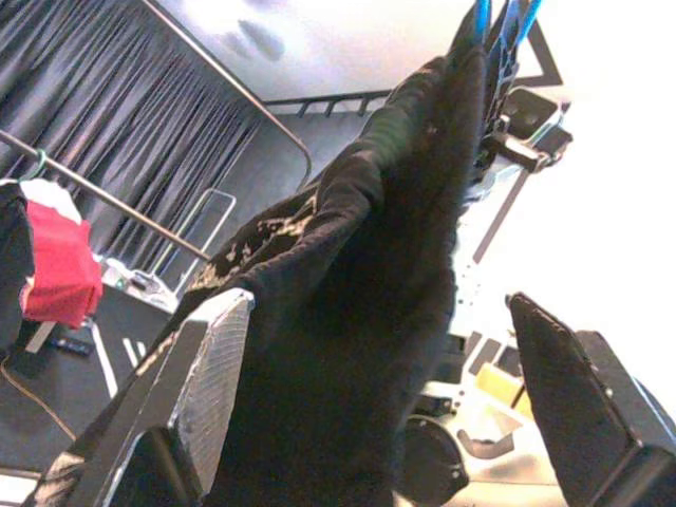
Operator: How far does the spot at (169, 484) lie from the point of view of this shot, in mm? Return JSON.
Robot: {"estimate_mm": 68}
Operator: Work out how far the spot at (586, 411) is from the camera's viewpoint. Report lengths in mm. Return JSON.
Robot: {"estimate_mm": 77}
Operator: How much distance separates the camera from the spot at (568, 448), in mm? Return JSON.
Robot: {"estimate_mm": 81}
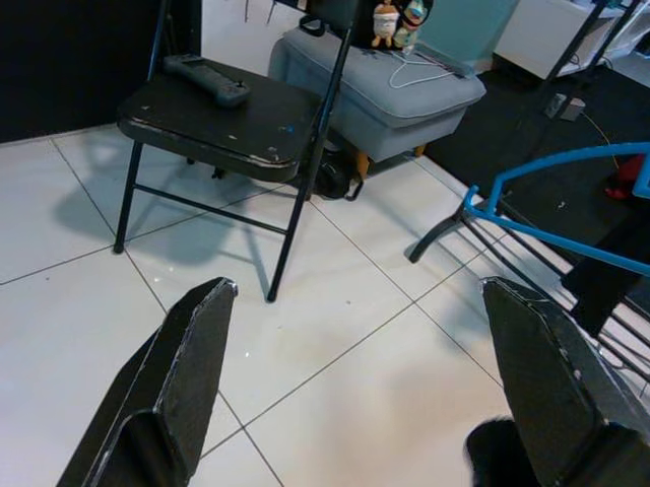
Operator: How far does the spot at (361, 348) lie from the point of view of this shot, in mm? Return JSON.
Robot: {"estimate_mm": 1004}
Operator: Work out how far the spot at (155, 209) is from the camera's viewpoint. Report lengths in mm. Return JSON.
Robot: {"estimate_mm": 1130}
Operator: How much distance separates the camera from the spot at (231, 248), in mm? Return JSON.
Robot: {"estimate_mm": 1107}
